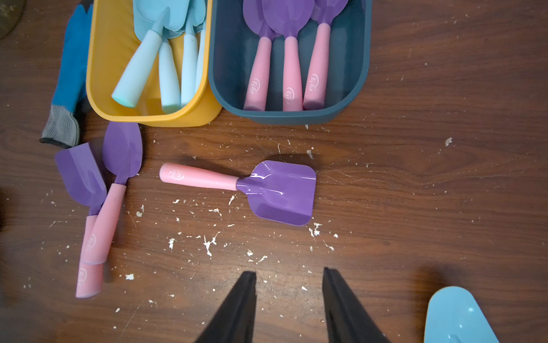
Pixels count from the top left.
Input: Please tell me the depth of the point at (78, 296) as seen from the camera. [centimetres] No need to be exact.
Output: 26 cm.
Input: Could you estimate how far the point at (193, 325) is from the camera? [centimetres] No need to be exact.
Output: 26 cm.
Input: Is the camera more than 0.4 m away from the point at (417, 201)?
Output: Nope.
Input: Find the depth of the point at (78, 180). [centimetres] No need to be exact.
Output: 31 cm.
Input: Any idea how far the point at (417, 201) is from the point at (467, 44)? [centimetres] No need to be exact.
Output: 19 cm.
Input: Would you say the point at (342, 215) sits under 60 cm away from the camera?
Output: Yep.
